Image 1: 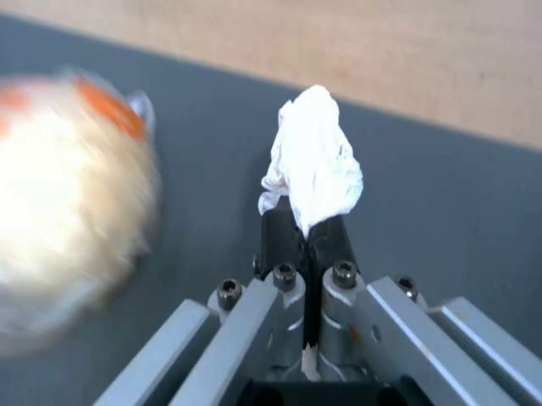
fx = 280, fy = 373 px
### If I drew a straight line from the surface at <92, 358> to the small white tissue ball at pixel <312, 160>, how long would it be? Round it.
around 5 inches

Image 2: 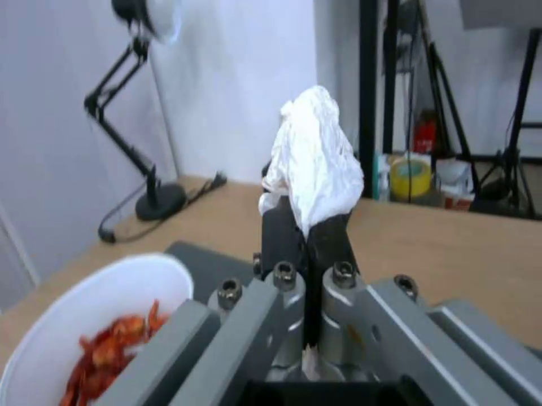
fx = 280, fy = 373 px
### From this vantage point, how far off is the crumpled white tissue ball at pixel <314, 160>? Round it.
around 5 inches

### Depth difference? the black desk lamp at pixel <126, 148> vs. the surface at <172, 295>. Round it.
around 13 inches

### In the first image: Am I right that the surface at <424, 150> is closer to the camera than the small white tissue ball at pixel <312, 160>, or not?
no

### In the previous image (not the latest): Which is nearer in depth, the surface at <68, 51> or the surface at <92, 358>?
the surface at <92, 358>

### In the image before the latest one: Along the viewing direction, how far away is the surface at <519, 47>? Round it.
around 9 inches

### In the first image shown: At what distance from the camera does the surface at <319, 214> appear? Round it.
around 5 inches

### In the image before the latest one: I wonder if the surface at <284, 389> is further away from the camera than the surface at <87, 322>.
no

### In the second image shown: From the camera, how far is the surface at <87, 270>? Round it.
around 24 inches

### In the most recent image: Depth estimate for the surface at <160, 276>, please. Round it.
around 17 inches

